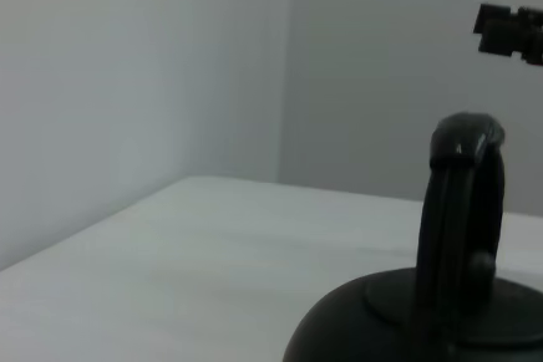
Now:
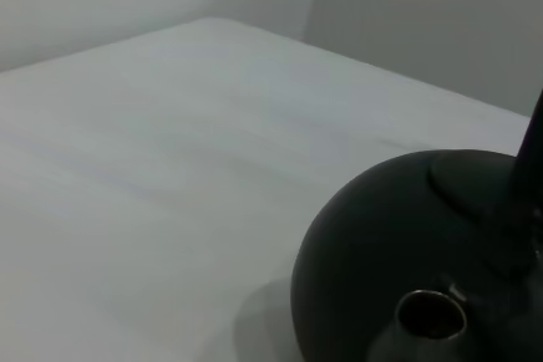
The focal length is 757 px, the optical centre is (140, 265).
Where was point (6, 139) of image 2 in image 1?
[27, 321]
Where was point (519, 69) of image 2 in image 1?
hidden
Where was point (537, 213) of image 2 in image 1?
[440, 317]
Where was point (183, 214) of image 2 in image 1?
[186, 358]
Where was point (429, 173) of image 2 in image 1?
[363, 296]
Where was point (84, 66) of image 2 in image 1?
[84, 243]
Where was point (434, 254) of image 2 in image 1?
out of view
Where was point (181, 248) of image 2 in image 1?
out of view
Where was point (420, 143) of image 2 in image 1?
[390, 255]
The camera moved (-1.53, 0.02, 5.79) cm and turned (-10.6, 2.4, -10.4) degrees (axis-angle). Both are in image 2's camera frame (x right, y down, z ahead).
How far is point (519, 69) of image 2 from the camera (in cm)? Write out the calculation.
Match in image 1: hidden, so can't triangulate
Estimated depth ≈ 69.8 cm
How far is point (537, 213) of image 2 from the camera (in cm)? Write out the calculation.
Match in image 1: (440, 317)
Lens distortion: too large to triangulate
Estimated depth ≈ 20.1 cm
